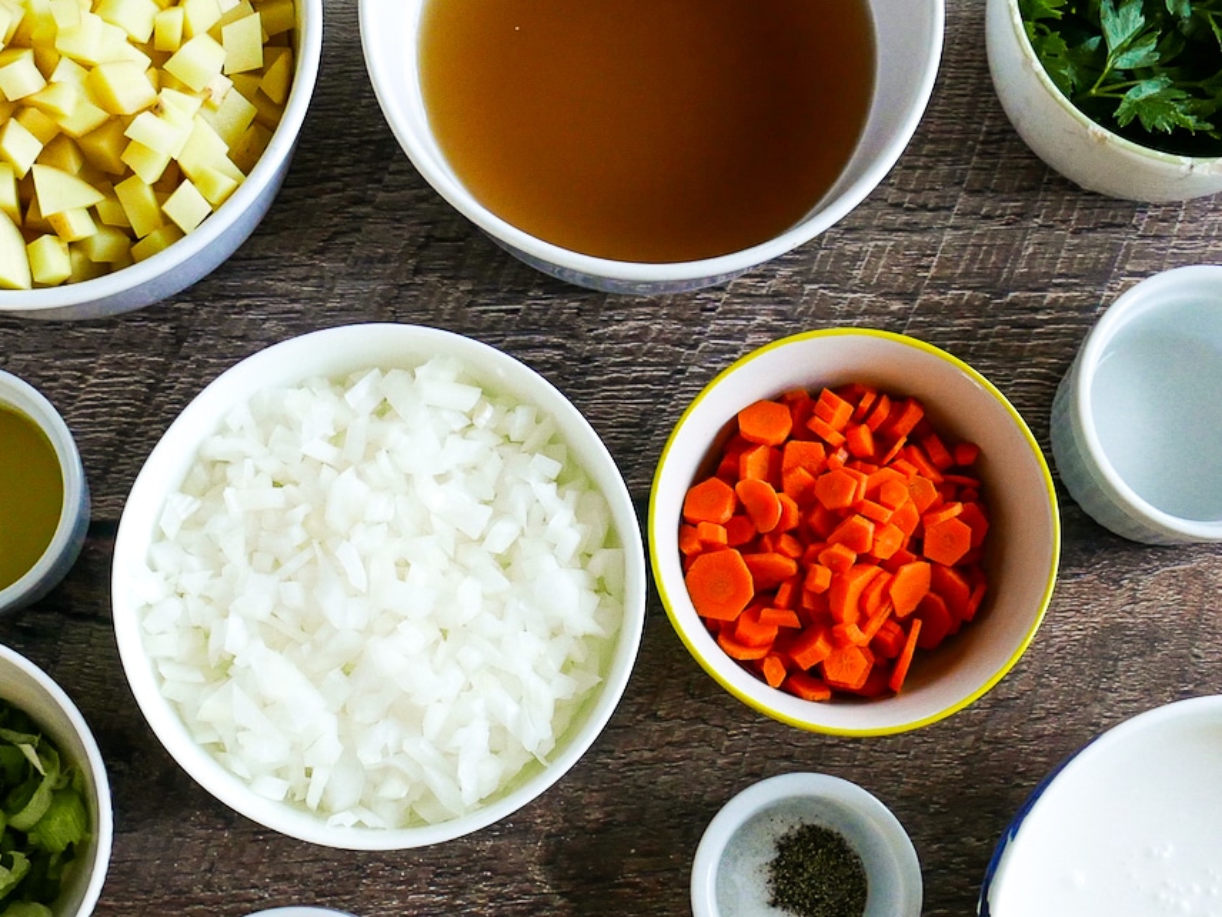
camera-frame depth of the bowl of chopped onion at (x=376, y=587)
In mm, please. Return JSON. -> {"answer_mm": 491}
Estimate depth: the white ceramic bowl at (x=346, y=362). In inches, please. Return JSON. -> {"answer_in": 20.3}
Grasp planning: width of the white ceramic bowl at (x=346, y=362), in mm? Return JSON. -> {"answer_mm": 145}
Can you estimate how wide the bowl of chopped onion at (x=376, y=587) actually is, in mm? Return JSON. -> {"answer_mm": 146}
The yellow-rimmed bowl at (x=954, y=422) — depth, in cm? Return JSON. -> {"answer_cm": 52.3}
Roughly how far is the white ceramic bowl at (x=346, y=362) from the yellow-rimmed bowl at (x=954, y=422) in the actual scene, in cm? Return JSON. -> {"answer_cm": 17.7}
